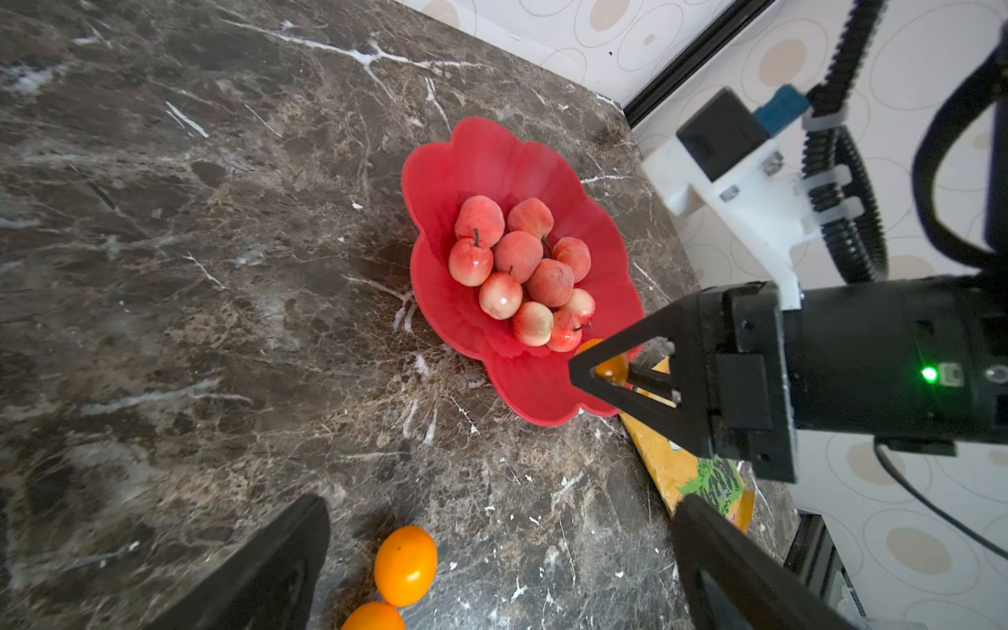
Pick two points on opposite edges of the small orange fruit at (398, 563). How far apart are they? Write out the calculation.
Physical size ≈ 3.2 cm
Edges: (376, 556), (434, 576)
Size in pixels = √((434 − 376)² + (576 − 556)²) = 61 px
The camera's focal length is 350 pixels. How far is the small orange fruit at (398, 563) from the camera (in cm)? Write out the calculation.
Distance = focal length × physical size / size in pixels = 350 × 3.2 / 61 = 18.4 cm
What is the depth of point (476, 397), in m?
0.271
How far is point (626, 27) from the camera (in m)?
0.530
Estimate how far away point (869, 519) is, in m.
0.523
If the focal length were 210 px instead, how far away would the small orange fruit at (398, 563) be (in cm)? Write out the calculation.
Distance = focal length × physical size / size in pixels = 210 × 3.2 / 61 = 11.0 cm
